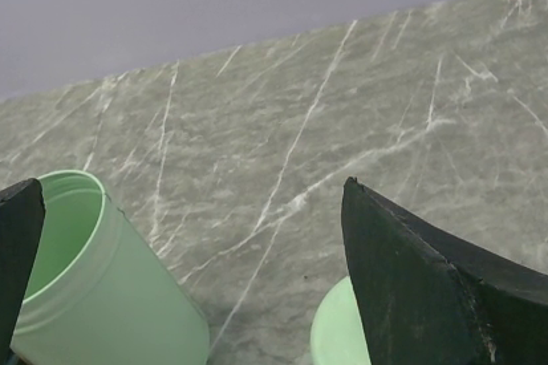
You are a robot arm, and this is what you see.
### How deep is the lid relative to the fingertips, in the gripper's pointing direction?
2.6 centimeters.

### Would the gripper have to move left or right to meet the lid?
Right.

